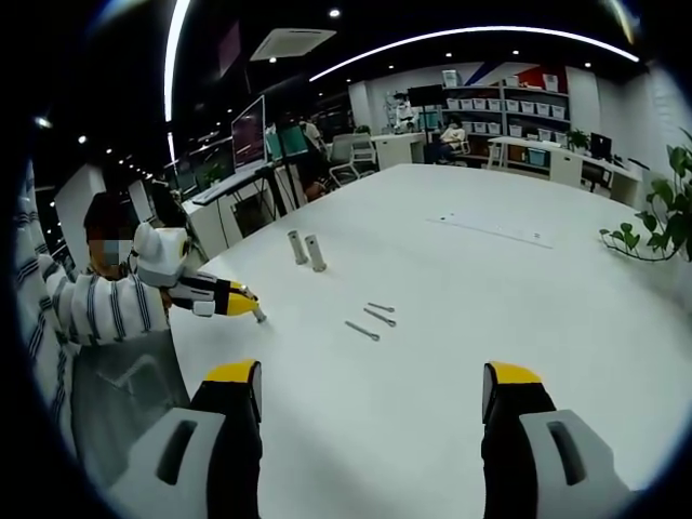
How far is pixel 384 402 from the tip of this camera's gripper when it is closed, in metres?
0.103

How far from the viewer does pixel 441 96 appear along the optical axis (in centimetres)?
279.2

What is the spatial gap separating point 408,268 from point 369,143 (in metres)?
3.463

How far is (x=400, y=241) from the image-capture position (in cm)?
44.4

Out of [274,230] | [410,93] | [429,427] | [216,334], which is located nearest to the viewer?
[429,427]

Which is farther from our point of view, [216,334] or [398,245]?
[398,245]

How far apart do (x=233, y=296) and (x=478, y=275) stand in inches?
14.13

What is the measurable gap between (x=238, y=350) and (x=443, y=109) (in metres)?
5.675

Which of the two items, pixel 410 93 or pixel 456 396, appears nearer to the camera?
pixel 456 396

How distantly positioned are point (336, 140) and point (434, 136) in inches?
78.48

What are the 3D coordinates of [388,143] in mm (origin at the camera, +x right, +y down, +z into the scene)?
(451, -1862, 3154)

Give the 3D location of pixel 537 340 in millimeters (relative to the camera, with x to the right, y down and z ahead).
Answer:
(213, 90, 201)

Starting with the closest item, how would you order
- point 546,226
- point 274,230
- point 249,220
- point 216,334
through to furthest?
1. point 216,334
2. point 546,226
3. point 274,230
4. point 249,220

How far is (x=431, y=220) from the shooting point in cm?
50.0

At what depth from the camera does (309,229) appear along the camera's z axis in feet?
1.899

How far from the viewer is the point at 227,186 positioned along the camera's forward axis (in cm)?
58.5

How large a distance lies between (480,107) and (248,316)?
5.438 metres

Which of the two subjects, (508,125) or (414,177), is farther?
(508,125)

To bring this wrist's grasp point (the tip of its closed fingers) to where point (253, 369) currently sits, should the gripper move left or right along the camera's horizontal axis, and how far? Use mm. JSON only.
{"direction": "left", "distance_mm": 54}

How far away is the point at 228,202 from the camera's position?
176.4cm

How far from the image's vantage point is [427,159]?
11.614 feet

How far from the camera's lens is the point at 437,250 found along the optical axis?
0.397 meters

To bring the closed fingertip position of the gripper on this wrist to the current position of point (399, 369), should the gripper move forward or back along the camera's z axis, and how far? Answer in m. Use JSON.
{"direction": "forward", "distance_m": 0.098}

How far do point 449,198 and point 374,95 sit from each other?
6.346m

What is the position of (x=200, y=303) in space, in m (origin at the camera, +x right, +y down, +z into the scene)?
(-0.200, 0.049, 0.235)

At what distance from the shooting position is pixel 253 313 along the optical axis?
1.015 feet

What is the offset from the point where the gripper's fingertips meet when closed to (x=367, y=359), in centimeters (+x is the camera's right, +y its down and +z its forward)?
(0.5, 4.5, 11.7)
